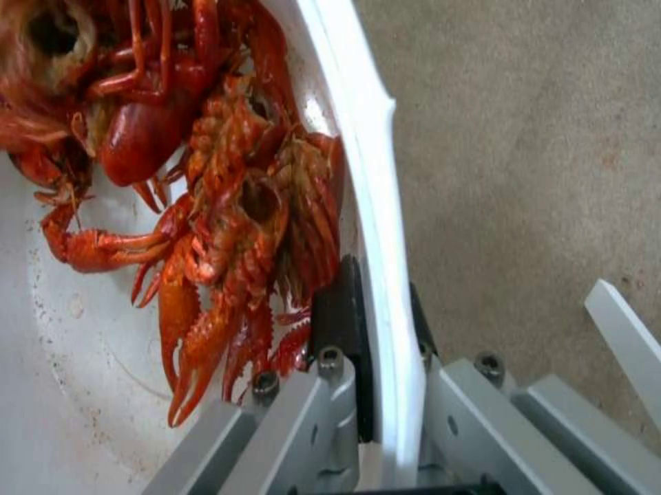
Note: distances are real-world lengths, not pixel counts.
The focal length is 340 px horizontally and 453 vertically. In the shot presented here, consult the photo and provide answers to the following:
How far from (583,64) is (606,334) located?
0.345 meters

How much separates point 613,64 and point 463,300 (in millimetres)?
400

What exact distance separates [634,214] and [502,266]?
221 millimetres

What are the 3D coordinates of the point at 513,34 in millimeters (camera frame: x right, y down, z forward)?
(327, -290, 605)

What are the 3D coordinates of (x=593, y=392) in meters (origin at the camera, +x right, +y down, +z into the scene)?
(0.516, 0.211, 0.663)

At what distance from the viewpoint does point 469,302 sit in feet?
2.342

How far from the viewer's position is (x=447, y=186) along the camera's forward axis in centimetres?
68.9

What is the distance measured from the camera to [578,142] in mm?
602

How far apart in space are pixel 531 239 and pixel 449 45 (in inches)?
12.71

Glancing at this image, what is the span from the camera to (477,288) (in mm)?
705

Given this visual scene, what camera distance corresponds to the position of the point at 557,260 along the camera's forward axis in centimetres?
64.7

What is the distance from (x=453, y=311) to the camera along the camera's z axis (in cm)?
72.7

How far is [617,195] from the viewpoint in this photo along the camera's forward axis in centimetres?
59.8

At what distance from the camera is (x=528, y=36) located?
1.963 ft

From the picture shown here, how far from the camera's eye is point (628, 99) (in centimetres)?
56.9

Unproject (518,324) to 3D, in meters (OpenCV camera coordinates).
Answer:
(0.385, 0.117, 0.696)

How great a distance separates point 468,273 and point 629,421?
35.7 centimetres

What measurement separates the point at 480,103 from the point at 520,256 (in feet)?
0.780
